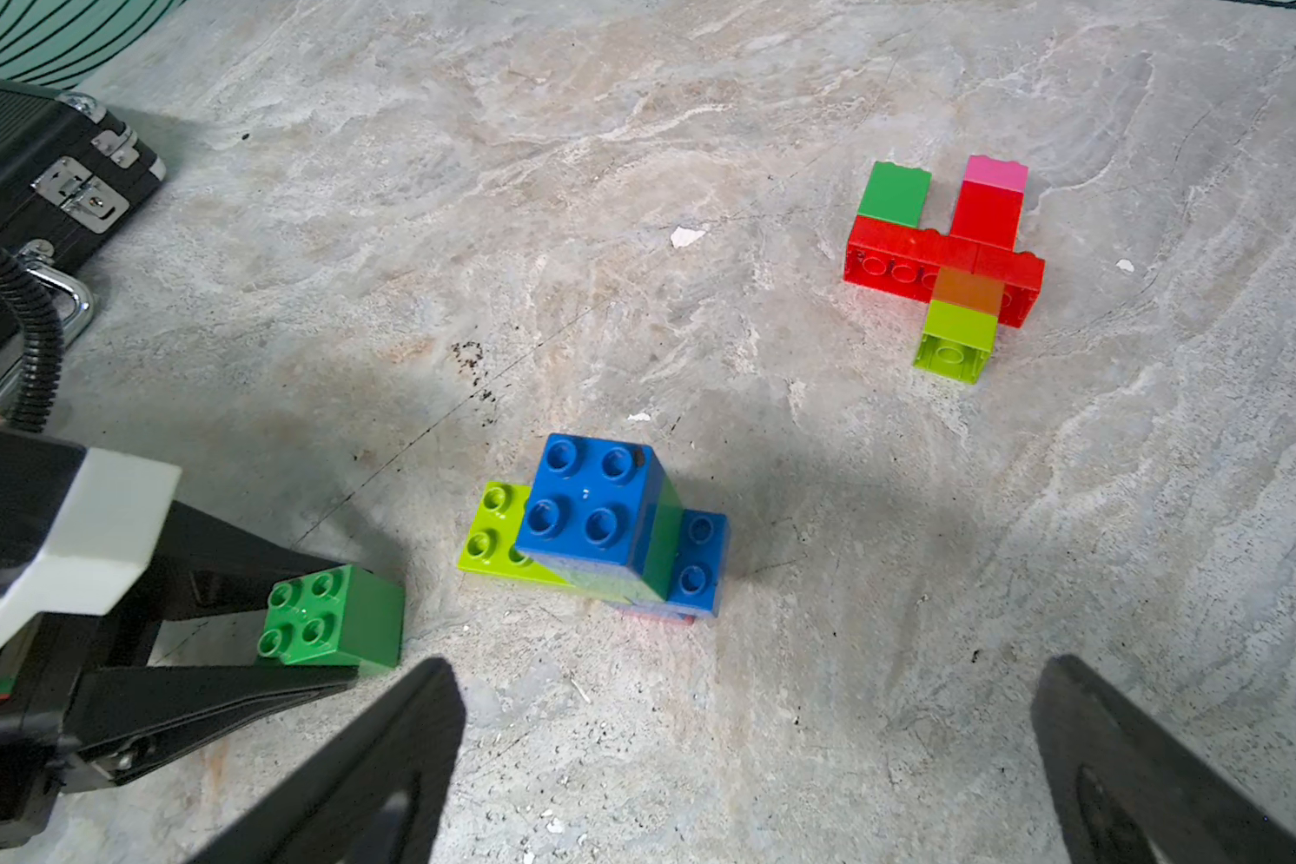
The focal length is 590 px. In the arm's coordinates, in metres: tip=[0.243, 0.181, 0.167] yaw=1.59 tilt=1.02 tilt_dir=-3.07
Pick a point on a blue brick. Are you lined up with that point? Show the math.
Blue brick: at (599, 497)
Spot straight below the gripper: (765, 723)
Gap right in the picture ≈ -0.042 m
Gap up in the picture ≈ 0.047 m
Picture right, in the arm's axes = (cos(yaw), sin(yaw)) = (cos(1.59), sin(1.59)) = (-0.019, 1.000)
Picture up, in the arm's axes = (-sin(yaw), cos(yaw)) = (-1.000, -0.019)
Move = gap right × picture right + gap up × picture up = -0.042 × (-0.019, 1.000) + 0.047 × (-1.000, -0.019) = (-0.046, -0.043) m
New position = tip + move = (0.243, 0.181) + (-0.046, -0.043) = (0.197, 0.138) m
Distance to move = √((-0.046)² + (-0.043)²) = 0.063 m
Lined up (within 0.02 m)? 0.063 ≥ 0.02, so no
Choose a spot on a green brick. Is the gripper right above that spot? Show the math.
Green brick: at (333, 613)
Spot straight below the gripper: (765, 723)
Gap right in the picture ≈ -0.172 m
Gap up in the picture ≈ 0.032 m
Picture right, in the arm's axes = (cos(yaw), sin(yaw)) = (cos(1.59), sin(1.59)) = (-0.019, 1.000)
Picture up, in the arm's axes = (-sin(yaw), cos(yaw)) = (-1.000, -0.019)
Move = gap right × picture right + gap up × picture up = -0.172 × (-0.019, 1.000) + 0.032 × (-1.000, -0.019) = (-0.029, -0.173) m
New position = tip + move = (0.243, 0.181) + (-0.029, -0.173) = (0.214, 0.008) m
Distance to move = √((-0.029)² + (-0.173)²) = 0.175 m
Lined up (within 0.02 m)? 0.175 ≥ 0.02, so no
